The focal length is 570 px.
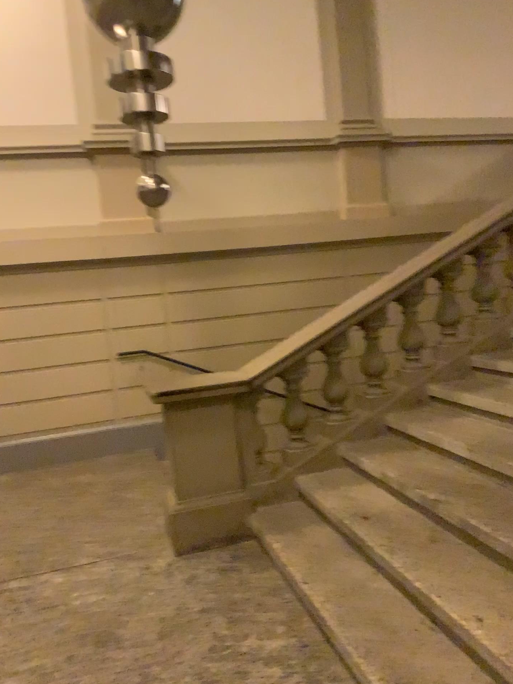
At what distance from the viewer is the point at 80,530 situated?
376cm

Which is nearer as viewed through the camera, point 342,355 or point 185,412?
point 185,412

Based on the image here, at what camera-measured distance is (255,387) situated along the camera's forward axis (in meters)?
3.51

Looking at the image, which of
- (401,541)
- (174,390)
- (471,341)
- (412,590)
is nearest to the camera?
(412,590)

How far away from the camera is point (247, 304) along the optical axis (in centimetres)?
371

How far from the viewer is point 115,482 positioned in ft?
15.3

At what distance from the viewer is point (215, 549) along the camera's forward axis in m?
3.29

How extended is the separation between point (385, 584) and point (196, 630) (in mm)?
850

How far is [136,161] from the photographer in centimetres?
321

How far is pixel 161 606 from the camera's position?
9.04 feet

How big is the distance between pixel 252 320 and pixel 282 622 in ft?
5.97

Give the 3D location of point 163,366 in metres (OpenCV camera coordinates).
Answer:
(-0.59, 0.15, 3.67)

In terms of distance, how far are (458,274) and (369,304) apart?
0.75 metres

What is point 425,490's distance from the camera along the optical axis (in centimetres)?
279

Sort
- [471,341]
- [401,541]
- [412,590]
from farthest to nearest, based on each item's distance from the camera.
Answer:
[471,341] → [401,541] → [412,590]

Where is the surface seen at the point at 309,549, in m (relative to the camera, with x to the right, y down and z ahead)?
(0.27, 1.04, 2.88)

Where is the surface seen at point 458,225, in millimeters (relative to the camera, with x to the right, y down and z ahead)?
(1352, -779, 3839)

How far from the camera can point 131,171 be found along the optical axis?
3184mm

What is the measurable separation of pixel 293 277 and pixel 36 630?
2.40m

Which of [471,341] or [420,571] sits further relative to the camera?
[471,341]

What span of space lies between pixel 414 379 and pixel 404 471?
950 millimetres

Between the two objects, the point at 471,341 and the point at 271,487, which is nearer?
the point at 271,487

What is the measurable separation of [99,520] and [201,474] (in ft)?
3.26
